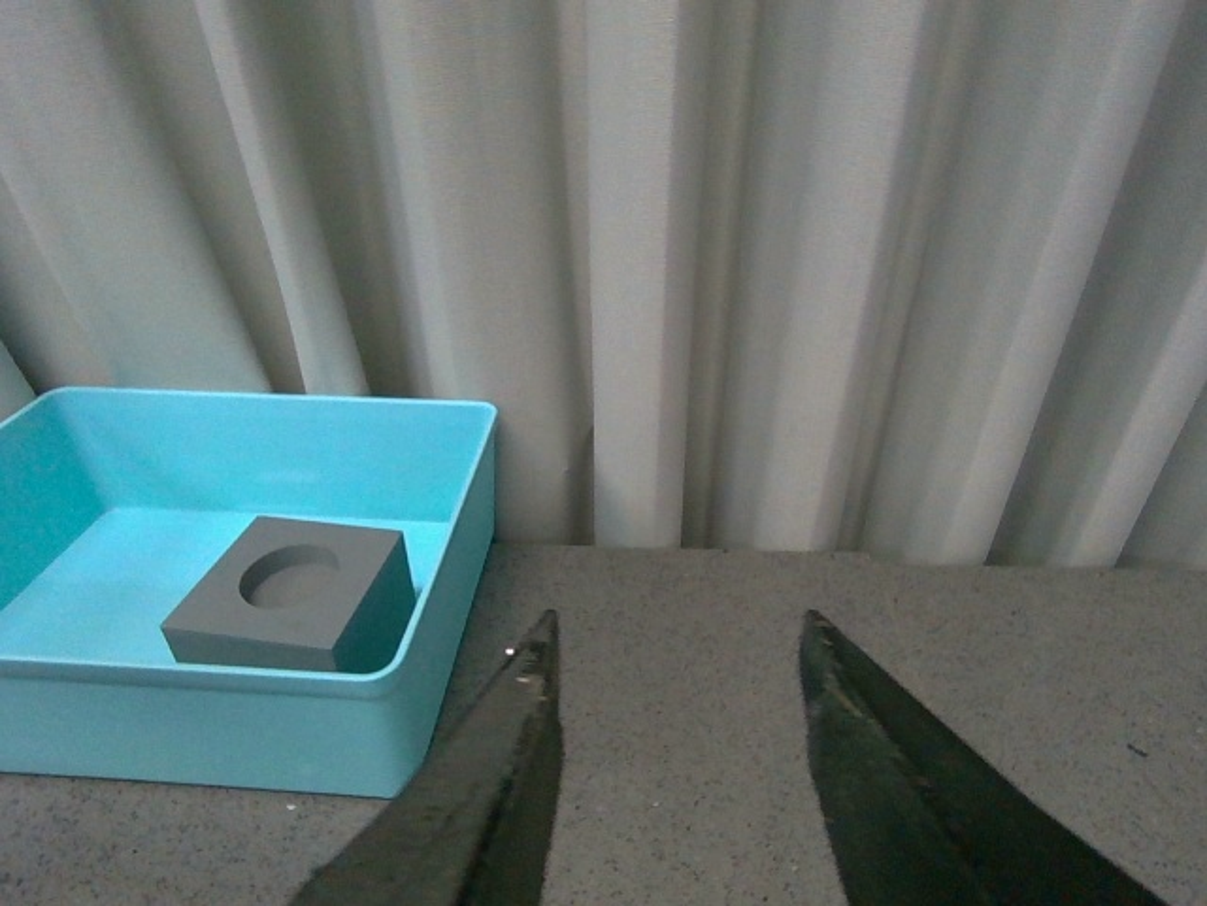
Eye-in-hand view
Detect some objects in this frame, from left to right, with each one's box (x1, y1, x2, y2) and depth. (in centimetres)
- light blue bin: [0, 389, 496, 797]; 57.2 cm
- gray curtain: [0, 0, 1207, 566]; 50.4 cm
- gray block: [160, 517, 415, 672]; 39.8 cm

